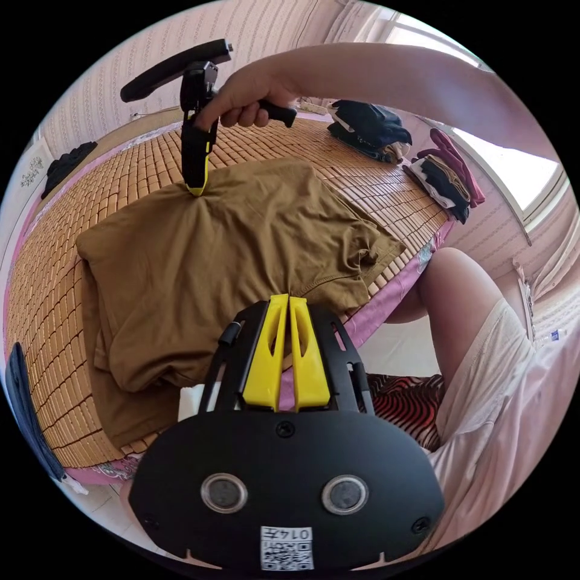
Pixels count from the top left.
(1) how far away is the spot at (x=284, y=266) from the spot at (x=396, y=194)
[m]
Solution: 0.409 m
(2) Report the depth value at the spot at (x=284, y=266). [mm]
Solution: 185 mm
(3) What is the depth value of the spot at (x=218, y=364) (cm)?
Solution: 7.2 cm
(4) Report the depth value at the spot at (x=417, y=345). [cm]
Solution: 116.9 cm
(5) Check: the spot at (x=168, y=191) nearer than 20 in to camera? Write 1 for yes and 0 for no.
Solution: 1
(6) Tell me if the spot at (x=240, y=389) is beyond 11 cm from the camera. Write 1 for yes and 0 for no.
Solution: 0
